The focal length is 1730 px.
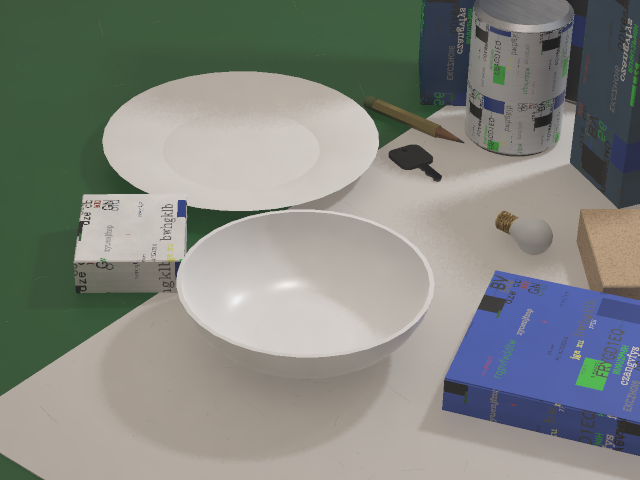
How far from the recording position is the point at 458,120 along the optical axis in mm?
1345

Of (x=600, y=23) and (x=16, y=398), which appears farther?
(x=600, y=23)

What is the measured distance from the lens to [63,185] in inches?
49.47

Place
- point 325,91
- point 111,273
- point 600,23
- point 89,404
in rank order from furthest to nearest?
point 325,91
point 600,23
point 111,273
point 89,404

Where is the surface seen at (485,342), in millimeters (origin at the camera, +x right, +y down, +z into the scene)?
(102, 63, 1066)

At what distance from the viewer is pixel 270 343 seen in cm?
109.5

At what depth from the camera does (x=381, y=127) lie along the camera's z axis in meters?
1.336

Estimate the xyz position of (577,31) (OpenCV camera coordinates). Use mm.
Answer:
(199, -161, 1332)

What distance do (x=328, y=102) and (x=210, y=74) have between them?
101 millimetres

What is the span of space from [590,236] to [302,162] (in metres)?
0.235

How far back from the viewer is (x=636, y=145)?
1215 millimetres

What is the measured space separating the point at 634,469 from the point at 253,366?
232 millimetres

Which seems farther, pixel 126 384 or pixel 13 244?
pixel 13 244

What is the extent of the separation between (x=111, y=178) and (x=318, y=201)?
0.507ft

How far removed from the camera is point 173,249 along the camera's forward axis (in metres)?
1.142

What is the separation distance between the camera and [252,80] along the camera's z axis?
1366mm

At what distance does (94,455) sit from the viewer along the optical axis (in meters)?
1.008
